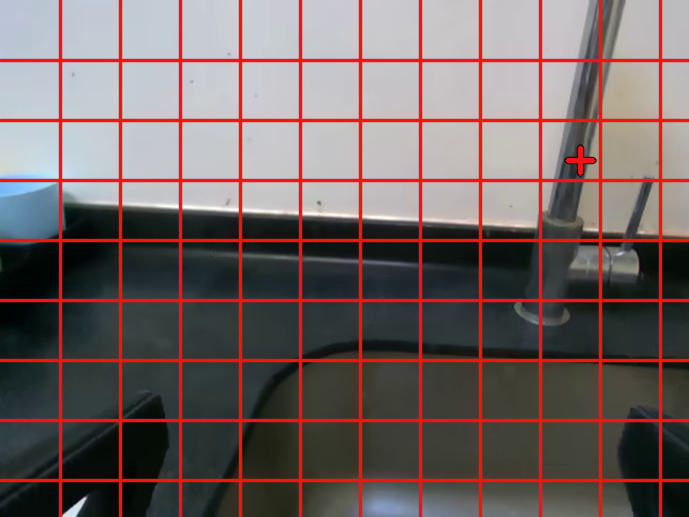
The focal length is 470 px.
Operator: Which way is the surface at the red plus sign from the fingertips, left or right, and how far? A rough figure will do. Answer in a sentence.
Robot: It's 12 cm to the right.
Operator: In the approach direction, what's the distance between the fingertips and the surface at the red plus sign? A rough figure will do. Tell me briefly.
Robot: Roughly 28 cm ahead of the tips.
